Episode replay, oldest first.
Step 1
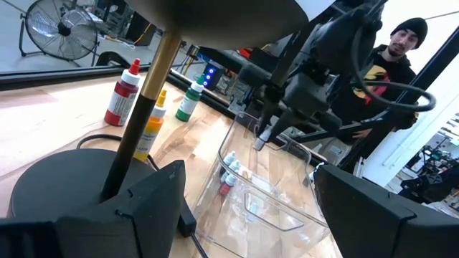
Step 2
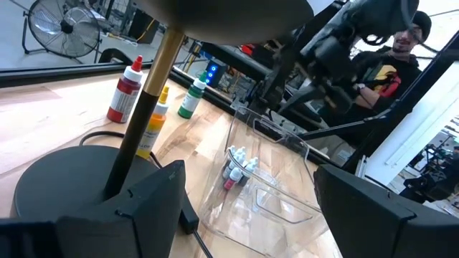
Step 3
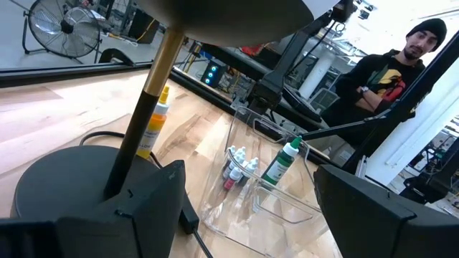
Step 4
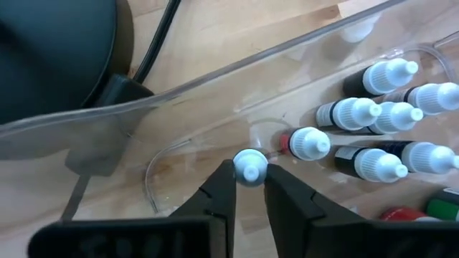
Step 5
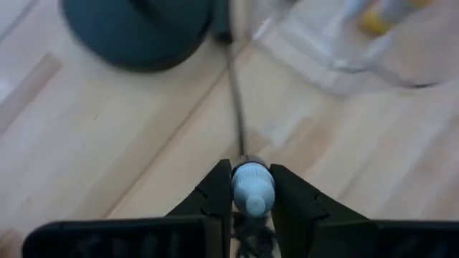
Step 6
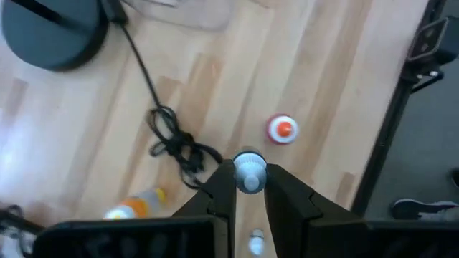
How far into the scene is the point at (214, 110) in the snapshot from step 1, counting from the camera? about 0.761 m
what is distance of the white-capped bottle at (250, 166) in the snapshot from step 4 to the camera about 0.105 m
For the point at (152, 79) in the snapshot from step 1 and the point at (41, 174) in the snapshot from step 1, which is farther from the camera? the point at (41, 174) in the snapshot from step 1
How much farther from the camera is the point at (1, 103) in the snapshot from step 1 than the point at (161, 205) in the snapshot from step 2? 0.250 m
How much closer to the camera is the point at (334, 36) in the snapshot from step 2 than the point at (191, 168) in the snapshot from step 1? 0.073 m
